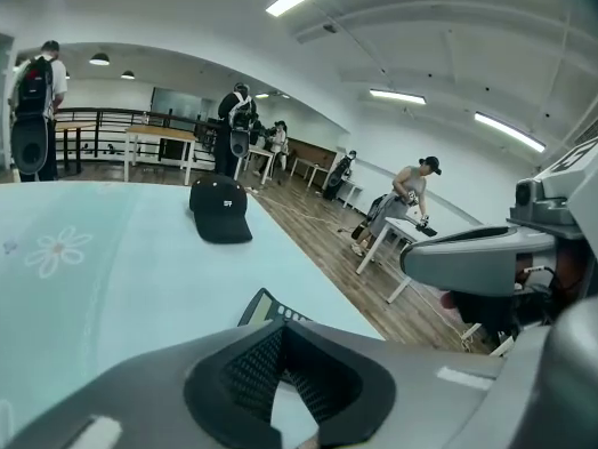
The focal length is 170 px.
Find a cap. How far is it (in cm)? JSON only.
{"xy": [219, 209], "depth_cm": 45.5}
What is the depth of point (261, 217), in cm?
62.3
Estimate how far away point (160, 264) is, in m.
0.292
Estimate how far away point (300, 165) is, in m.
6.399
